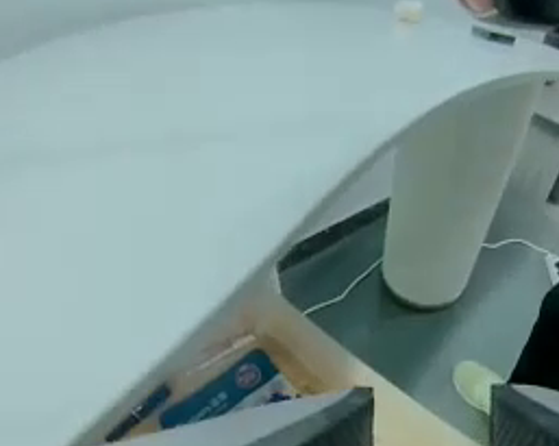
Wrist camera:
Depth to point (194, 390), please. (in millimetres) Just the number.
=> 290
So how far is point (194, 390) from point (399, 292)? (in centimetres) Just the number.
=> 69.4
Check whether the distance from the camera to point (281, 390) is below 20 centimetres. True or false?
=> False.
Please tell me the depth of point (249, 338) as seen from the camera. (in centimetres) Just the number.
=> 31.6
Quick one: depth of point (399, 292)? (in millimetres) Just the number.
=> 857
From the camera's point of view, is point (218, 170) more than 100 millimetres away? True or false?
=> True.
